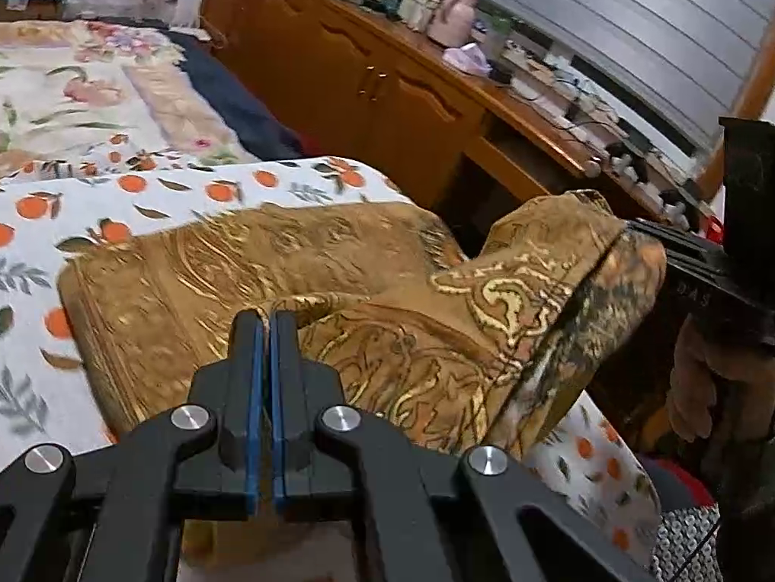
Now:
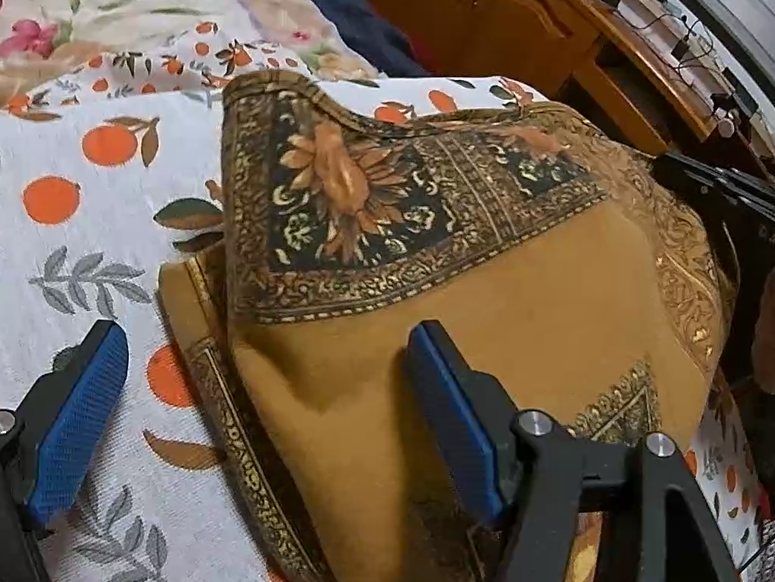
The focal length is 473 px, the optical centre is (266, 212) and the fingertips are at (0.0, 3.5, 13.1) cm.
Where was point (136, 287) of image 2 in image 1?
[43, 280]
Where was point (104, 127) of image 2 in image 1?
[28, 197]
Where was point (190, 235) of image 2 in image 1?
[77, 255]
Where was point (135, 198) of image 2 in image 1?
[45, 236]
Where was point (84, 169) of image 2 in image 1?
[17, 220]
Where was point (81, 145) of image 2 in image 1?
[15, 207]
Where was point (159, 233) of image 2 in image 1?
[58, 254]
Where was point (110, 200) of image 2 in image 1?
[31, 236]
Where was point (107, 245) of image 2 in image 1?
[28, 258]
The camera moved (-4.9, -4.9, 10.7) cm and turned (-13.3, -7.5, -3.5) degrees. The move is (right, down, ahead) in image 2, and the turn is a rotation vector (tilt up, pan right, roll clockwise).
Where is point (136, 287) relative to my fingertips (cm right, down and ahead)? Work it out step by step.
Same point in image 1: (43, 280)
Lens distortion: large, but it has little effect on this depth
With the camera's turn undone = (43, 280) rotated by (13.3, 7.5, 3.5) degrees = (115, 158)
Disparity in y = 158 - 287 = -129 px
Pixels from centre = 158 - 212 = -54 px
Depth = (focal length · move down - pixels from centre · move ahead) / disparity = (473 · (-4.9) - (-54) · 10.7) / (-129) = (-2317.7 - (-577.8)) / (-129) = -1739.9 / (-129) = 13.5 cm
Right of the camera = (x - centre x) · depth / focal length = (136 - 266) · 13.5 / 473 = -3.7 cm
Down from the camera = (y - centre y) · depth / focal length = (287 - 212) · 13.5 / 473 = 2.1 cm
From the fingertips = (right, down, depth) - fingertips = (-3.7, 2.1, 13.5) - (0.0, 3.5, 13.1) = (-3.7, -1.4, 0.4) cm
Would closing now pinch that exact spot? maybe
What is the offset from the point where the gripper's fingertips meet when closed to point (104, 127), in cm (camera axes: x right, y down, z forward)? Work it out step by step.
Same point in image 1: (28, 197)
Lens distortion: large, but it has little effect on this depth
With the camera's turn undone = (28, 197) rotated by (13.3, 7.5, 3.5) degrees = (99, 75)
Disparity in y = 75 - 127 = -52 px
Pixels from centre = 75 - 212 = -137 px
Depth = (focal length · move down - pixels from centre · move ahead) / disparity = (473 · (-4.9) - (-137) · 10.7) / (-52) = (-2317.7 - (-1465.9)) / (-52) = -851.8 / (-52) = 16.4 cm
Right of the camera ≈ -5.9 cm
Down from the camera ≈ -3.1 cm
From the fingertips = (right, down, depth) - fingertips = (-5.9, -3.1, 16.4) - (0.0, 3.5, 13.1) = (-5.9, -6.6, 3.3) cm
Would closing now pinch that exact spot? no
